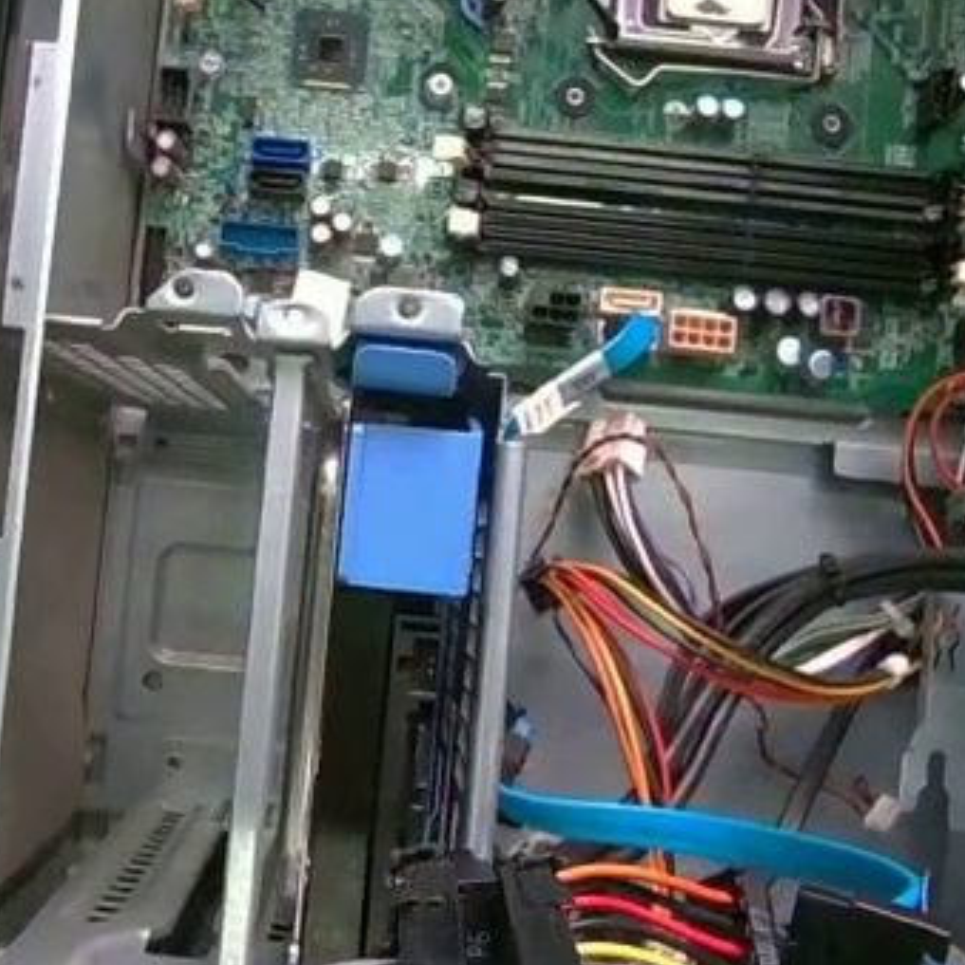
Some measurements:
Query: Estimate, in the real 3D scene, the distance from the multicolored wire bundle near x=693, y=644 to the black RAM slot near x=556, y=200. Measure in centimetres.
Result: 13.5 centimetres
